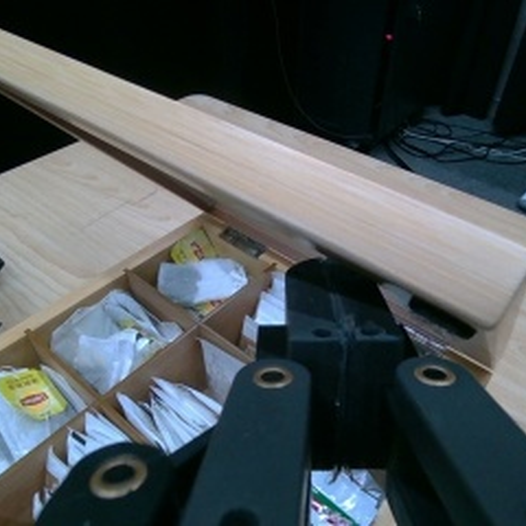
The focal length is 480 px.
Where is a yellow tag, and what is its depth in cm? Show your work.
Position in the image: (31, 393)
Edges: (16, 409), (47, 378)
Size in the image = sqrt((47 - 16)^2 + (409 - 378)^2) = 44 px
Physical size: about 2.2 cm
Depth = focal length * physical size / size in the image = 480 * 2.2 / 44 = 24.0 cm
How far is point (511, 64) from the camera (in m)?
2.021
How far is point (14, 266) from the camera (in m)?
0.418
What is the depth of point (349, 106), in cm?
179.1
